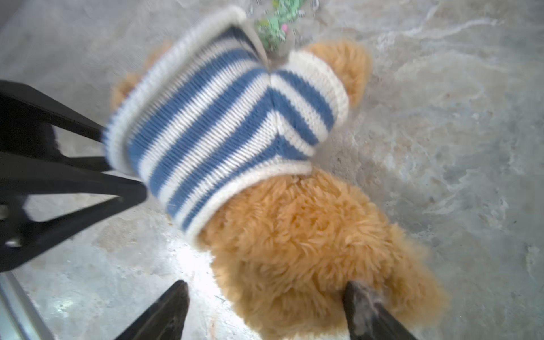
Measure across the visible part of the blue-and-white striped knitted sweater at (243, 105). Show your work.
Physical span ≈ 10.8 cm
Endpoints: (156, 196), (296, 51)
Apparent span = √((296 − 156)² + (196 − 51)²) = 202 px
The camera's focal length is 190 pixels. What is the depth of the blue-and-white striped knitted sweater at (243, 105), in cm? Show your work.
Distance from the camera = focal length × physical span / apparent span = 190 × 10.8 / 202 = 10.2 cm
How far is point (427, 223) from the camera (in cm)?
17.5
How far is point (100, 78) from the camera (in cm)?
28.1
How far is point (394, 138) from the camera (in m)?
0.193
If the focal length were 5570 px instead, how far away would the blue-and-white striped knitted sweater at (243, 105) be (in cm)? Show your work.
Distance from the camera = focal length × physical span / apparent span = 5570 × 10.8 / 202 = 297.8 cm
